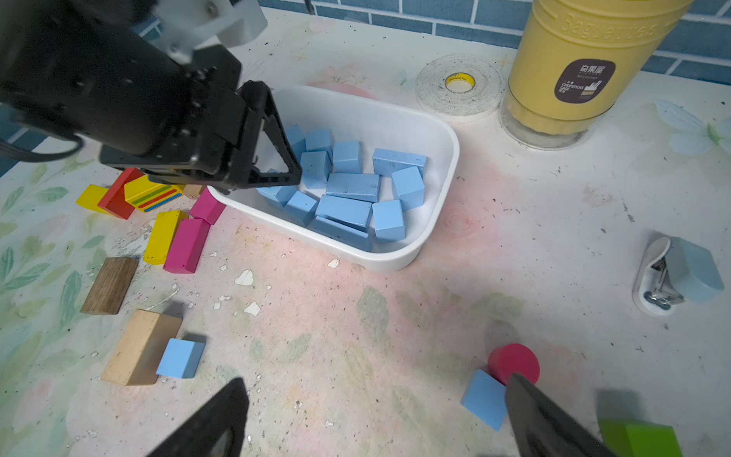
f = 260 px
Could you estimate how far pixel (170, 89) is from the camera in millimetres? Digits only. 140
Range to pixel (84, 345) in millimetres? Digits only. 284
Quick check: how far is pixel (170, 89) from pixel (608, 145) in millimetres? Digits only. 430
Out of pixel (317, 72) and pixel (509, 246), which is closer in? pixel (509, 246)
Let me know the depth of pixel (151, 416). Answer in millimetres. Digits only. 243
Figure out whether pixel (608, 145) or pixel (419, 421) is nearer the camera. pixel (419, 421)
